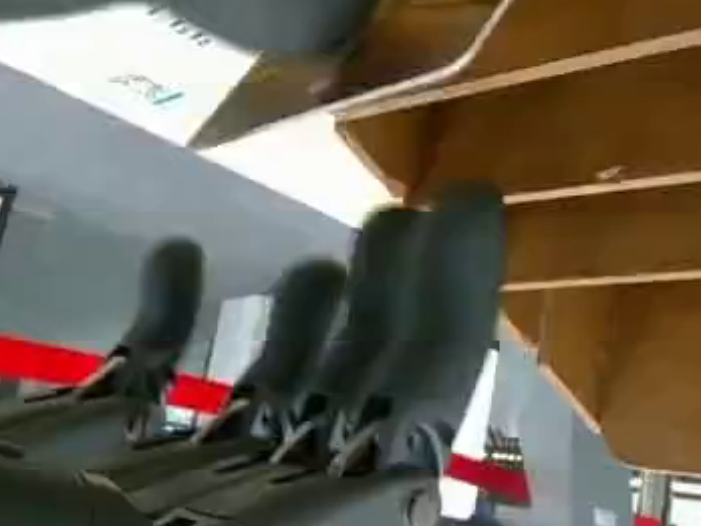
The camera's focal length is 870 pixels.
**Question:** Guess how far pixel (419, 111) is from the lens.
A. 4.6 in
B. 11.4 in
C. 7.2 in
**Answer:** C

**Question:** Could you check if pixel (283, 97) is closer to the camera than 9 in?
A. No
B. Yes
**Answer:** B

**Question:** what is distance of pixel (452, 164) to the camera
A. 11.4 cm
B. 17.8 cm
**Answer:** B

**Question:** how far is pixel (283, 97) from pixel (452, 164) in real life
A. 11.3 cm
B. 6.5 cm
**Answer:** B

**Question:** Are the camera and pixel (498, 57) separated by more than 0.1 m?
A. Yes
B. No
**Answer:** A

